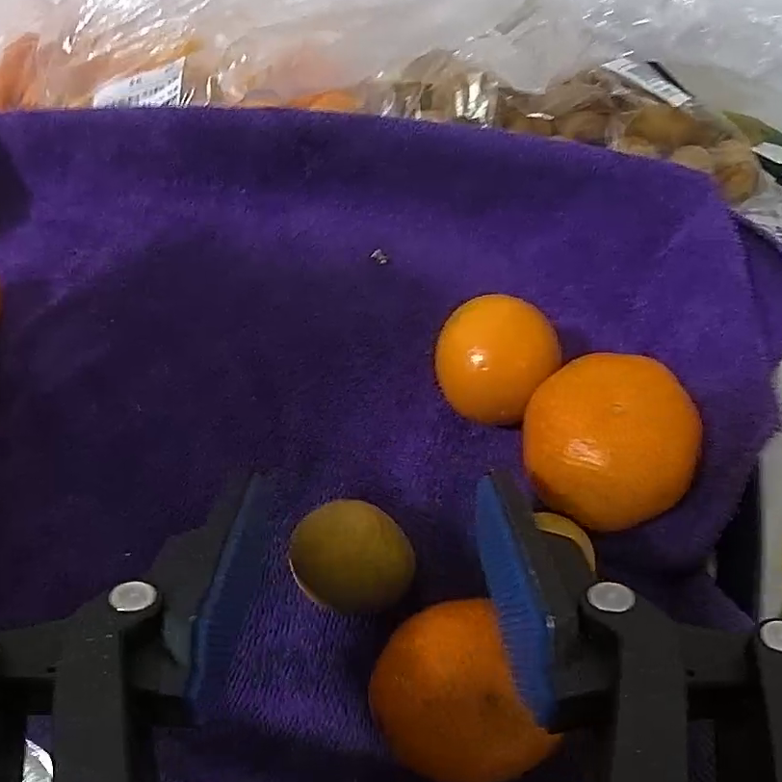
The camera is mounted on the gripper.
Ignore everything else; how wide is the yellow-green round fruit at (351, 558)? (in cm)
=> Roughly 2.7 centimeters.
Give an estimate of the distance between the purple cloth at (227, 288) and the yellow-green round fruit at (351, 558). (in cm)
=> It's about 11.1 centimeters.
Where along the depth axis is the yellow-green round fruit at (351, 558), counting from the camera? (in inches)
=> That's 4.7 inches.
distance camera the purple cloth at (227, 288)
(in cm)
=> About 19.8 centimeters from the camera.
